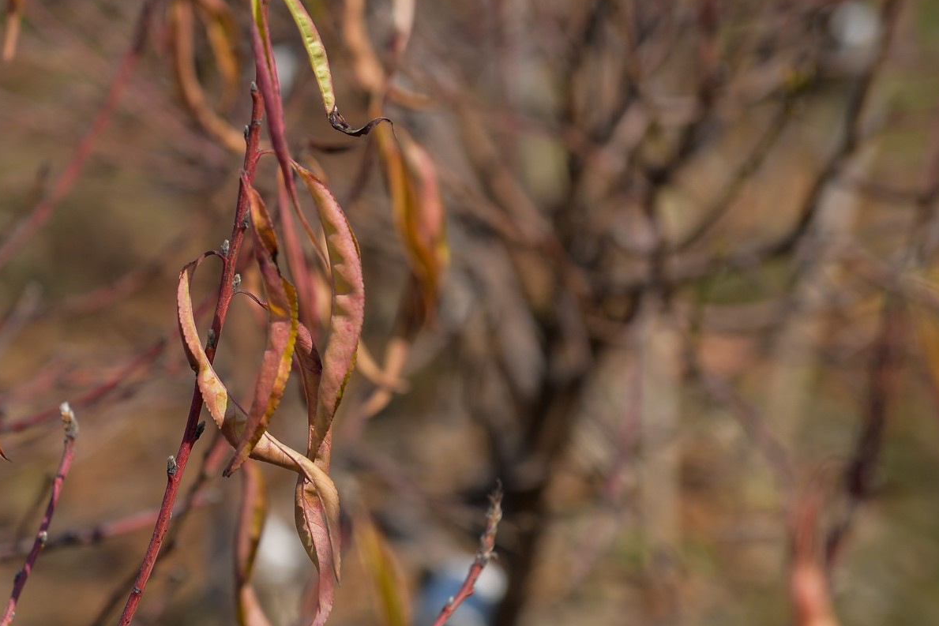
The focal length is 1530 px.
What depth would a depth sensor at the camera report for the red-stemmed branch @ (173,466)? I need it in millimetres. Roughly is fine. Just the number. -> 619
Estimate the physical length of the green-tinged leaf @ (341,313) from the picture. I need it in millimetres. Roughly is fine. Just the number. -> 108
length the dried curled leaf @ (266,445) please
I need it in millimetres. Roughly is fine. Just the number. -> 130
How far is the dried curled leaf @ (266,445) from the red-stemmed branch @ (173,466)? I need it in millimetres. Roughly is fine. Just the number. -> 39
